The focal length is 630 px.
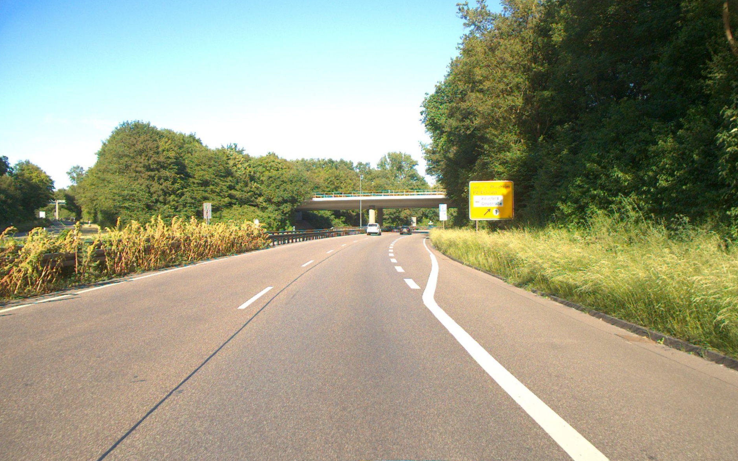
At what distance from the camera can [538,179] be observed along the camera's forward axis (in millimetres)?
32947

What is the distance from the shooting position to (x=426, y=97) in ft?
196

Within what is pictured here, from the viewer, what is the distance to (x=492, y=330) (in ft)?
29.7

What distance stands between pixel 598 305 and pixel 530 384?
651 cm

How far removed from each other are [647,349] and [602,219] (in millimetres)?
15753

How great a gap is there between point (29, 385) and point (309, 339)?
11.0ft

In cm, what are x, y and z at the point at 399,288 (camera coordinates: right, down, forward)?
(70, 126, 1437)

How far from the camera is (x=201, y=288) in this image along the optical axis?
13.1 metres

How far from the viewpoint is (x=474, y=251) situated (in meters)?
27.3

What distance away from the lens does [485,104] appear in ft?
129

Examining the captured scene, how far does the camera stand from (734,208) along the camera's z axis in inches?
523

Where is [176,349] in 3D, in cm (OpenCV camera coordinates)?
(-221, 131, 730)

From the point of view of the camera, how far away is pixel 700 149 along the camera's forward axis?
16.4m

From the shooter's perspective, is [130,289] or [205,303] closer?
[205,303]

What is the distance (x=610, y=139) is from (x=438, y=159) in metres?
55.2

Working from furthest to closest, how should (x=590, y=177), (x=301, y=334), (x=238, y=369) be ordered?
(x=590, y=177) → (x=301, y=334) → (x=238, y=369)

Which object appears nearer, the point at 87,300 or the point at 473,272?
the point at 87,300

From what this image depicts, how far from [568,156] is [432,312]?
20745 mm

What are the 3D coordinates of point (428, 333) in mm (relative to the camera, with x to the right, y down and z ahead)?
(811, 1341, 8680)

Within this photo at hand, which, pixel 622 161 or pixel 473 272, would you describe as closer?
pixel 473 272

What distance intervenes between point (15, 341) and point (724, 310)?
28.6 feet

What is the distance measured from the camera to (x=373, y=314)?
33.7 ft

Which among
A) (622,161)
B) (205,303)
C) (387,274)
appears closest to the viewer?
(205,303)
